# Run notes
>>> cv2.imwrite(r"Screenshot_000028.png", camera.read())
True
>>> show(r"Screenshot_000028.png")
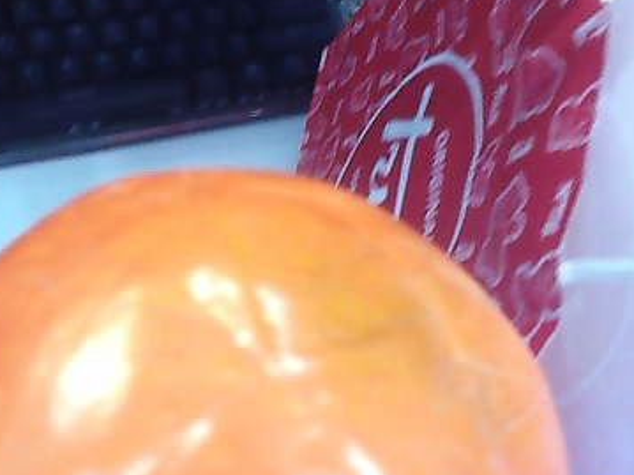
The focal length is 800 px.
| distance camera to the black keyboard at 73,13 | 44.0 cm |
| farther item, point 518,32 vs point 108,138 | point 108,138 |
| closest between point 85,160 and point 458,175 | point 458,175 |
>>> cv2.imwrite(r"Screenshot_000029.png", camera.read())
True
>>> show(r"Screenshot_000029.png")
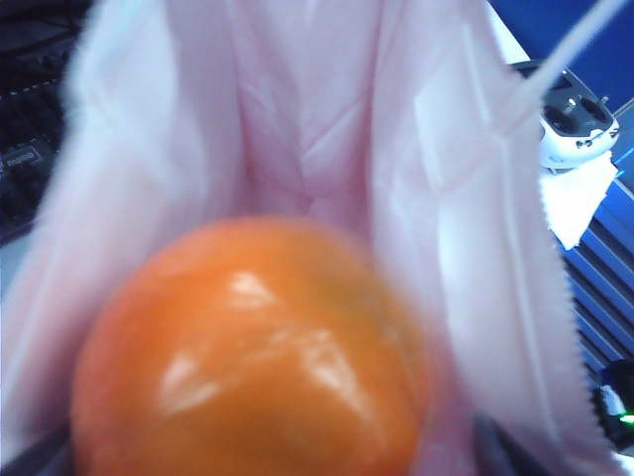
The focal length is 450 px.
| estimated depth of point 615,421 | 44.8 cm |
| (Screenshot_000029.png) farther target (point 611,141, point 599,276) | point 599,276 |
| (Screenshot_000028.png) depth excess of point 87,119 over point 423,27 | 12.2 cm |
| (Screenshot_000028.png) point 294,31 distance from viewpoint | 47.1 cm |
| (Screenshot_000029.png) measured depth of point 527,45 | 79.9 cm |
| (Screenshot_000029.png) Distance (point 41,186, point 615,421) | 58.3 cm |
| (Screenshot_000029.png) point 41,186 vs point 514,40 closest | point 41,186 |
